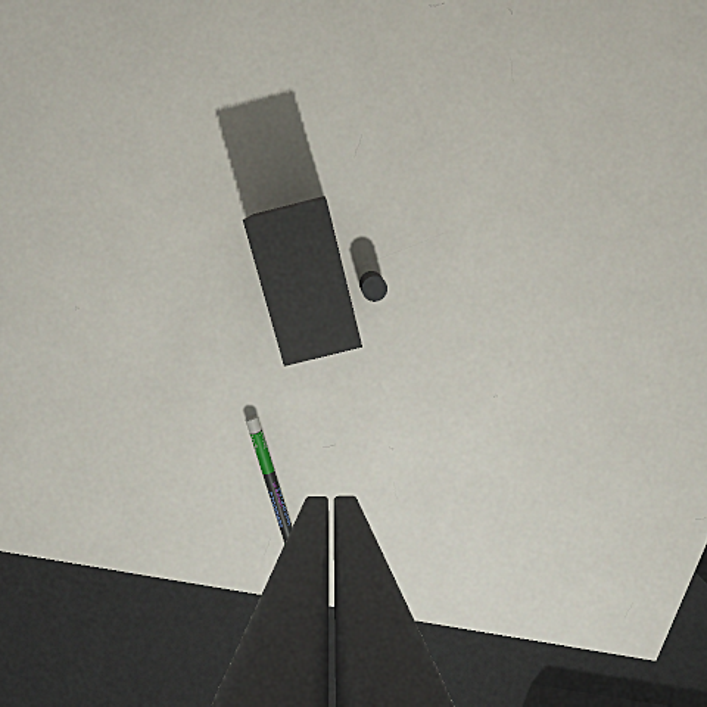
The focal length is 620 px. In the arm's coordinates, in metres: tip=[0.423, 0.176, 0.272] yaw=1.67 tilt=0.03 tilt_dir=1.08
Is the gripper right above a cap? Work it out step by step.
Cap: at (373, 286)
Spot straight below the gripper: (319, 301)
Offset right in the picture ~ 0.038 m
Offset up in the picture ~ 0.002 m
Picture right, in the arm's axes = (cos(yaw), sin(yaw)) = (cos(1.67), sin(1.67)) = (-0.099, 0.995)
Picture up, in the arm's axes = (-sin(yaw), cos(yaw)) = (-0.995, -0.099)
Move = offset right * picture right + offset up * picture up = 0.038 * (-0.099, 0.995) + 0.002 * (-0.995, -0.099) = (-0.006, 0.038) m
Goal = tip + move = (0.423, 0.176) + (-0.006, 0.038) = (0.417, 0.214) m
Length of the move = sqrt((-0.006)**2 + 0.038**2) = 0.038 m
Lined up (within 0.02 m)? 0.038 >= 0.02, so no
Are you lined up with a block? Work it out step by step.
Block: at (302, 280)
Spot straight below the gripper: (319, 301)
Offset right in the picture ~ -0.011 m
Offset up in the picture ~ 0.014 m
Picture right, in the arm's axes = (cos(yaw), sin(yaw)) = (cos(1.67), sin(1.67)) = (-0.099, 0.995)
Picture up, in the arm's axes = (-sin(yaw), cos(yaw)) = (-0.995, -0.099)
Move = offset right * picture right + offset up * picture up = -0.011 * (-0.099, 0.995) + 0.014 * (-0.995, -0.099) = (-0.013, -0.012) m
Goal = tip + move = (0.423, 0.176) + (-0.013, -0.012) = (0.410, 0.164) m
Length of the move = sqrt((-0.013)**2 + (-0.012)**2) = 0.018 m
Lined up (within 0.02 m)? 0.018 < 0.02, so yes
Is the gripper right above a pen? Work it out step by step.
Pen: at (268, 475)
Spot straight below the gripper: (319, 301)
Offset right in the picture ~ -0.040 m
Offset up in the picture ~ -0.149 m
Picture right, in the arm's axes = (cos(yaw), sin(yaw)) = (cos(1.67), sin(1.67)) = (-0.099, 0.995)
Picture up, in the arm's axes = (-sin(yaw), cos(yaw)) = (-0.995, -0.099)
Move = offset right * picture right + offset up * picture up = -0.040 * (-0.099, 0.995) + (-0.149) * (-0.995, -0.099) = (0.152, -0.025) m
Goal = tip + move = (0.423, 0.176) + (0.152, -0.025) = (0.575, 0.151) m
Length of the move = sqrt(0.152**2 + (-0.025)**2) = 0.154 m
Lined up (within 0.02 m)? 0.154 >= 0.02, so no
